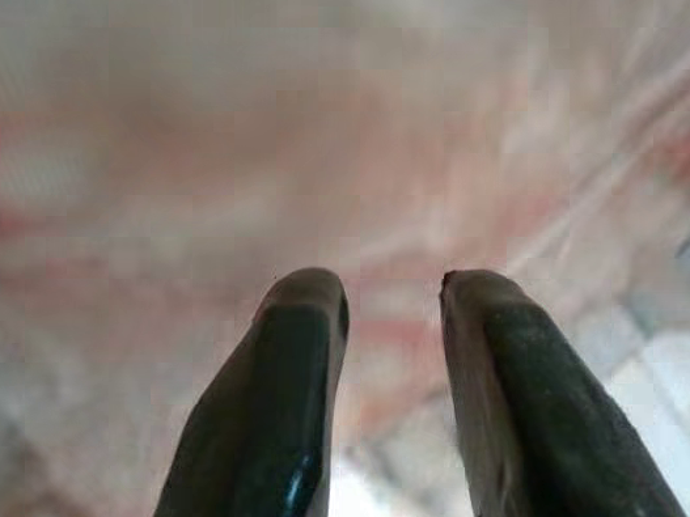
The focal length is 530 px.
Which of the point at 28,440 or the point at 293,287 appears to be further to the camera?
the point at 28,440

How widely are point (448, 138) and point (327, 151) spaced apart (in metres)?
0.048

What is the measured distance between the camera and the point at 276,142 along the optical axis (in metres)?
0.131

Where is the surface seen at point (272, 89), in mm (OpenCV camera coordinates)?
(-16, -37, 117)

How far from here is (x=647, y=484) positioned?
55 mm

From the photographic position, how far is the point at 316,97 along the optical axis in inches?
4.95

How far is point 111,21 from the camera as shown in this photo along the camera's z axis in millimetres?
88

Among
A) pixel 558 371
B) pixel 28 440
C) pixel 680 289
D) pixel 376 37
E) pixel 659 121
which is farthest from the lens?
pixel 680 289

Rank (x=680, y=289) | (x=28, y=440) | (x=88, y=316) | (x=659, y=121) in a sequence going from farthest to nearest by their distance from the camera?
(x=680, y=289) > (x=659, y=121) > (x=28, y=440) > (x=88, y=316)

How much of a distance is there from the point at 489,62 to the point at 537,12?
18 millimetres

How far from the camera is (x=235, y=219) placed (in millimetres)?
147

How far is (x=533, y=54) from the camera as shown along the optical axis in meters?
0.159

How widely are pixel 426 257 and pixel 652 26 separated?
0.123 m

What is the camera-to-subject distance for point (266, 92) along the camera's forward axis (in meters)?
0.117

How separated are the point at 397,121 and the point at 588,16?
6.9 centimetres

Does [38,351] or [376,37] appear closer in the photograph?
[376,37]

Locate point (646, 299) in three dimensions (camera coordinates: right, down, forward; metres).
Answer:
(0.452, 0.060, 0.785)

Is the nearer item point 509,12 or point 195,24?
point 195,24

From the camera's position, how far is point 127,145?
11.0 centimetres

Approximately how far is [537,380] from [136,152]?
0.091 metres

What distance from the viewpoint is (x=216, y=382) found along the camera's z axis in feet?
0.216

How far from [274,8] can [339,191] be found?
68 millimetres

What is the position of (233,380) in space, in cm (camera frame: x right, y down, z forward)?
(-1.3, 1.4, 6.4)
